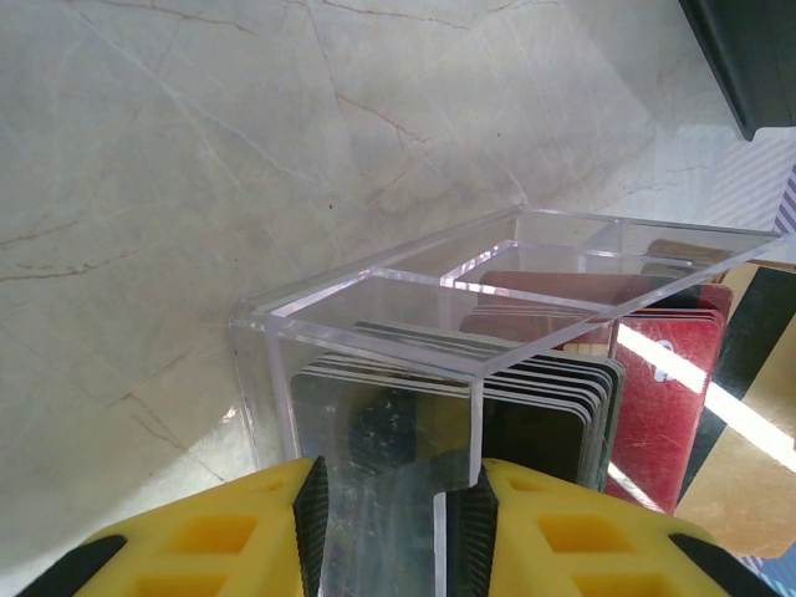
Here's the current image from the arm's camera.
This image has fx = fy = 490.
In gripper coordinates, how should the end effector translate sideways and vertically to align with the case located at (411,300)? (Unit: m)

right 0.004 / up 0.026

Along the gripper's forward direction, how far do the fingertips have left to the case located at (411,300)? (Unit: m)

0.027

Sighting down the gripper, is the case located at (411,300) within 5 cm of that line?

Yes.

